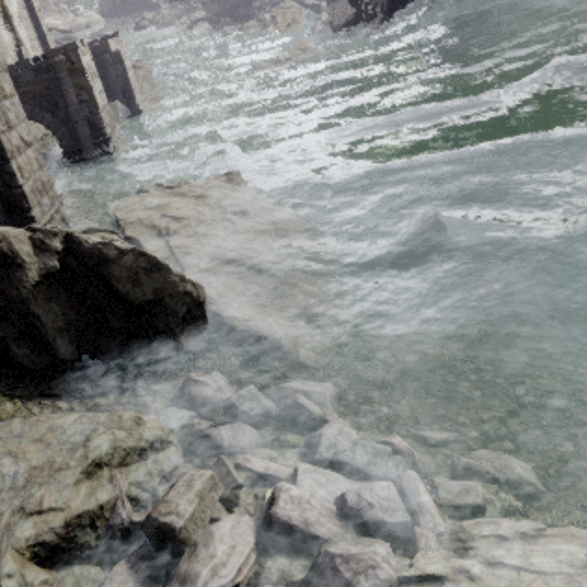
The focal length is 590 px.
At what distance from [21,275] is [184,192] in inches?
257

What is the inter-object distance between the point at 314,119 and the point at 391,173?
26.1 feet

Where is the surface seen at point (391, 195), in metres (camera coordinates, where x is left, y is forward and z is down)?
(-1.95, 13.80, -1.98)

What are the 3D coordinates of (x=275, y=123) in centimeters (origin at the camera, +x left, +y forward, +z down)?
(87, 2339, -613)

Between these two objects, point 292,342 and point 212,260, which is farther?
point 212,260

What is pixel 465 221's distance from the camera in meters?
12.9

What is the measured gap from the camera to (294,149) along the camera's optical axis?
65.7ft

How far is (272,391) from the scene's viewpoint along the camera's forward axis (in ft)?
24.3

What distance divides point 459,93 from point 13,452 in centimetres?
2034

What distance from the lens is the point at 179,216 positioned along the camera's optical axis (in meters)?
12.4

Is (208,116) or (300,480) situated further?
(208,116)

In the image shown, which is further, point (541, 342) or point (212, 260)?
point (212, 260)

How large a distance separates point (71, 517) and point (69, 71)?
59.9 feet

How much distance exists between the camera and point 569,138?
654 inches

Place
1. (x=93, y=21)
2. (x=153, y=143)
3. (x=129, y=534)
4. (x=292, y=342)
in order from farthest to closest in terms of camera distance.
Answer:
(x=93, y=21) → (x=153, y=143) → (x=292, y=342) → (x=129, y=534)

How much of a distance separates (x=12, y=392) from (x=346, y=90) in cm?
2255

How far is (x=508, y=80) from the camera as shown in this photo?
73.4 feet

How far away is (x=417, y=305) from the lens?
9952mm

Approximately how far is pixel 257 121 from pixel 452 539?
21.5 m

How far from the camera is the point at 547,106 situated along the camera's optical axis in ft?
56.7

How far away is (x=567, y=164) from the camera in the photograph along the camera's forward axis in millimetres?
15282

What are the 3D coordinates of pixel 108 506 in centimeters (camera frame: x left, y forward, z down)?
(180, 537, 207)

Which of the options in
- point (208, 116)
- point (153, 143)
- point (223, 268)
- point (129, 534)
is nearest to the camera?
point (129, 534)
